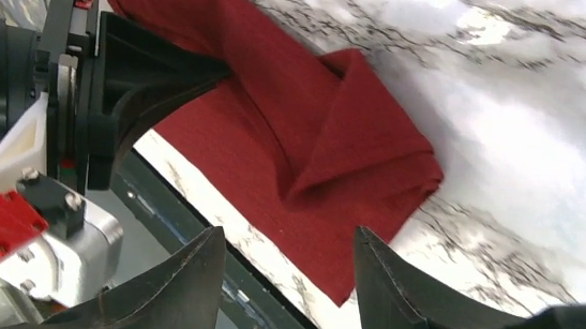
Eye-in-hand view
The approach depth from the fingertips to the cloth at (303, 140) is about 10 cm.
